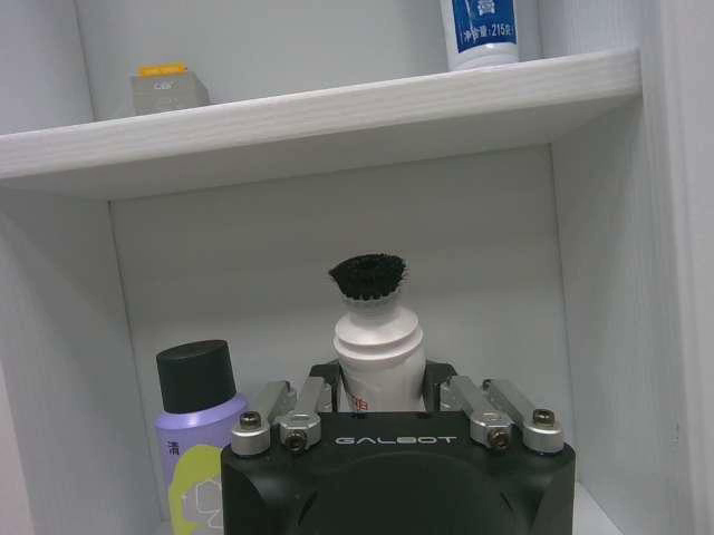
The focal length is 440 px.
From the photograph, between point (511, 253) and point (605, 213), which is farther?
point (511, 253)

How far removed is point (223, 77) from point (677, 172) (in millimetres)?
217

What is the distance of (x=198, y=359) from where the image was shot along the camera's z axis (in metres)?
0.197

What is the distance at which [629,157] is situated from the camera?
16.3 centimetres

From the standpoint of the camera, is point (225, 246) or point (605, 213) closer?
point (605, 213)

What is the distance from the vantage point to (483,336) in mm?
252

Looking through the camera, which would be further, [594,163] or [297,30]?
[297,30]

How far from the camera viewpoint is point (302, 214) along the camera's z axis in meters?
0.252

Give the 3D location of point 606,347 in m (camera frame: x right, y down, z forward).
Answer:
(0.115, 0.035, 0.202)

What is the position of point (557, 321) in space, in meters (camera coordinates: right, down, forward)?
(0.112, 0.028, 0.247)

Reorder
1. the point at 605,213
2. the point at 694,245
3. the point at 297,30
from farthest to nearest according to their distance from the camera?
the point at 297,30 → the point at 605,213 → the point at 694,245

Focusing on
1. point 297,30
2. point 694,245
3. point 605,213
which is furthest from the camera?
point 297,30

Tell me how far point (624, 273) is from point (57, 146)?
0.760 ft

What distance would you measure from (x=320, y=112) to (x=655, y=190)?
0.394 ft

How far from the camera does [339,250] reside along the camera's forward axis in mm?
254

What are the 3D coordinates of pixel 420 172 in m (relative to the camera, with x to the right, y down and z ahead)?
(0.034, -0.056, 0.244)

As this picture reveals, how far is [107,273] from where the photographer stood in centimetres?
25.1

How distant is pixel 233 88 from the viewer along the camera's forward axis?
0.789ft

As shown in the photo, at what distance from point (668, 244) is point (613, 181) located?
1.66 inches

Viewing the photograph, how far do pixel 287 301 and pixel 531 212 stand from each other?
0.147 metres

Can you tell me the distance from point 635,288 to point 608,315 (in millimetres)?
28

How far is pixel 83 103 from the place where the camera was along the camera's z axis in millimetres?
241

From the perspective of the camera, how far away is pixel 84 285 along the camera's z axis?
23.0 cm
